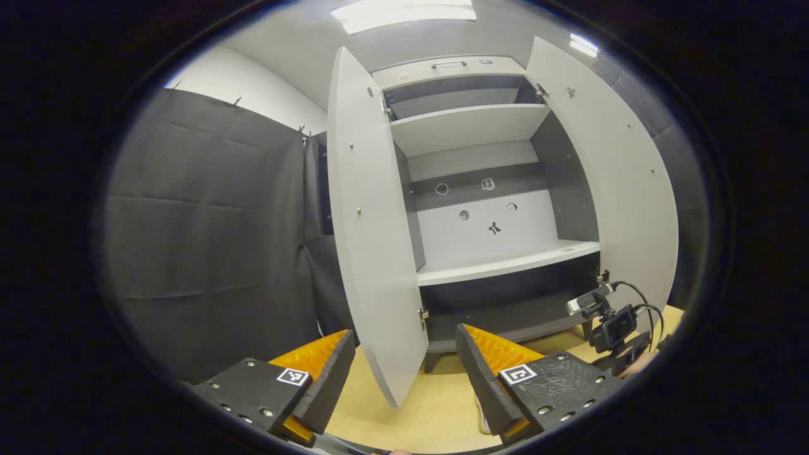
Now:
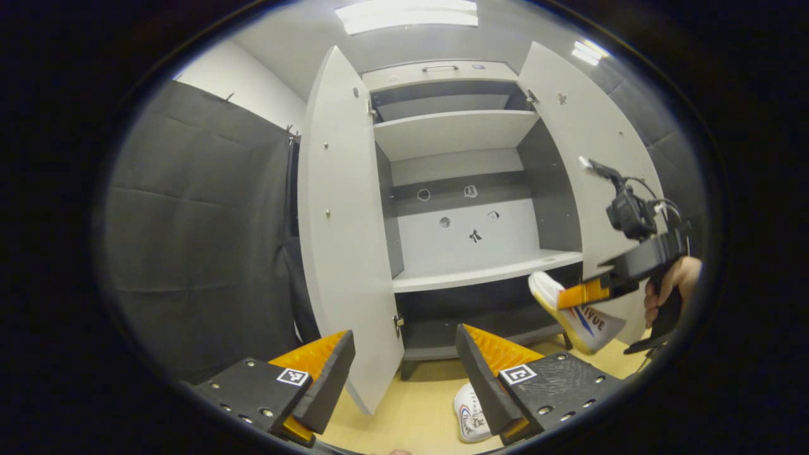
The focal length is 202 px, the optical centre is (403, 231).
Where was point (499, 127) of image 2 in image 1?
[512, 121]
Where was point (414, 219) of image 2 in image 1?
[434, 213]
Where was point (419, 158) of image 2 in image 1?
[435, 153]
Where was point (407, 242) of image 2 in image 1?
[428, 236]
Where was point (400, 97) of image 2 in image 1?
[412, 94]
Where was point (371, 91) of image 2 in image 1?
[384, 89]
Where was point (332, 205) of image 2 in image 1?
[362, 203]
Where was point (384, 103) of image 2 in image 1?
[397, 101]
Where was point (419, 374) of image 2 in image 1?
[441, 367]
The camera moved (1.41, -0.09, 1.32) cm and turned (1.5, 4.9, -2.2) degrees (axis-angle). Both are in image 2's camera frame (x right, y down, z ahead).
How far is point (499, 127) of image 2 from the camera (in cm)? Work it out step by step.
In image 1: (512, 121)
Lens distortion: too large to triangulate
Depth ≈ 52.9 cm
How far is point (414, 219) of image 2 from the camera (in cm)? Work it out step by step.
In image 1: (434, 213)
Lens distortion: small
Corrected for the turn = (434, 213) rotated by (-1.5, -4.9, 2.2) degrees = (417, 219)
Parallax in x = 417 − 414 = 3 px, too small to triangulate
Depth ≈ 67.1 cm
